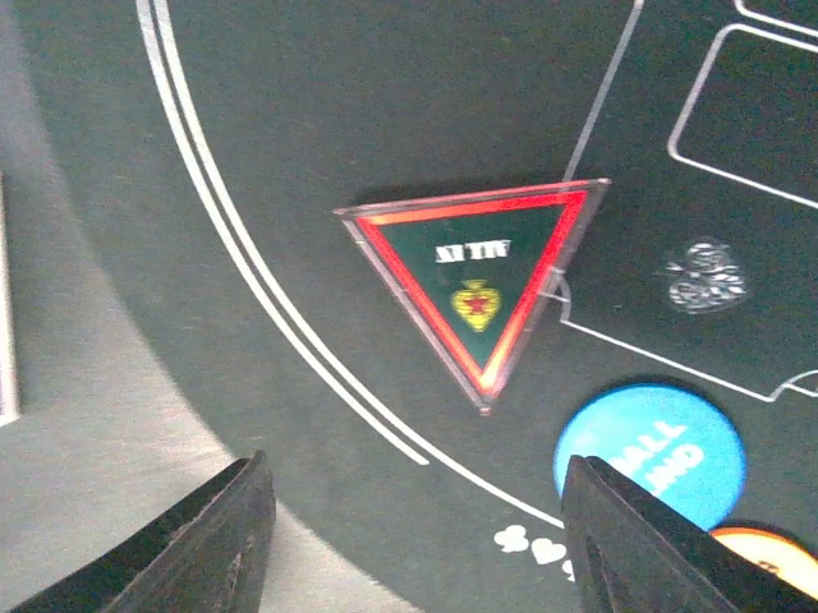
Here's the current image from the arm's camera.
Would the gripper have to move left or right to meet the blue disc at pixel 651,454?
Right.
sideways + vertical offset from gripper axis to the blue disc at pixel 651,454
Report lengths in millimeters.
Right: 65 millimeters and down: 25 millimeters.
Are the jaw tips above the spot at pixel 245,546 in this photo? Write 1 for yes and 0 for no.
1.
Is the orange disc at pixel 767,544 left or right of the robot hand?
Right.
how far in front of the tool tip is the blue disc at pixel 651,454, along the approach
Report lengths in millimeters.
~36 millimeters.
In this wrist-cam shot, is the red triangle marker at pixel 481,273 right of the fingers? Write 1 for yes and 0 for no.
1
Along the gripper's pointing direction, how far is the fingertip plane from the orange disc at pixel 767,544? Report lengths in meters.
~0.025 meters.
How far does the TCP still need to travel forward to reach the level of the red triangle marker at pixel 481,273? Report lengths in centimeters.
~5.9 centimeters.
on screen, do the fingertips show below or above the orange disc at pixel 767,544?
Above.
